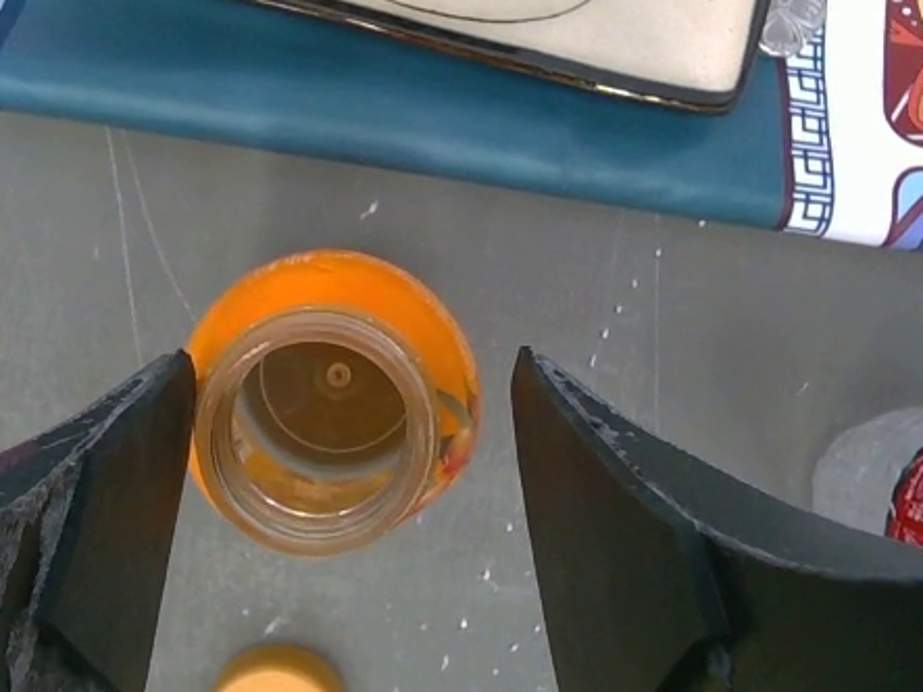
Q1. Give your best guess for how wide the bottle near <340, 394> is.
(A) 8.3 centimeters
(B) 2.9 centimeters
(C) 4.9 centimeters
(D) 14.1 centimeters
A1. C

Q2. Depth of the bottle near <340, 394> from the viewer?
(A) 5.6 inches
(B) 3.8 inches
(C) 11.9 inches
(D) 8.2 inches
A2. A

